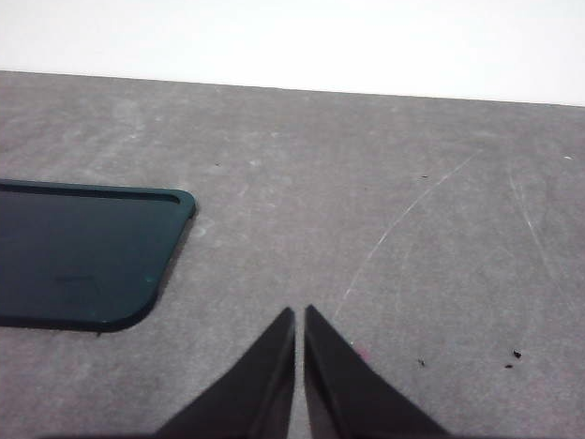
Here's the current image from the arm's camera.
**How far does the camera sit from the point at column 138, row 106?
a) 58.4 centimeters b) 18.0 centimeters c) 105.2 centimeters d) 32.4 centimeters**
a

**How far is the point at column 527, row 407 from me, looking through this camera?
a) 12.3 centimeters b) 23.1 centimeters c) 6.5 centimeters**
b

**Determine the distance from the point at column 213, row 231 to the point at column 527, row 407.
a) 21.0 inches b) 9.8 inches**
b

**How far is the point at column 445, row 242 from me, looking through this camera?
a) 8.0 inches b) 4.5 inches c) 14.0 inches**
c

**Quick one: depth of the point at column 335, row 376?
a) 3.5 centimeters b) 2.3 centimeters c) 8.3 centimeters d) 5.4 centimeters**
c

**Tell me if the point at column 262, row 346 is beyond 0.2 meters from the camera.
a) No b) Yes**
a

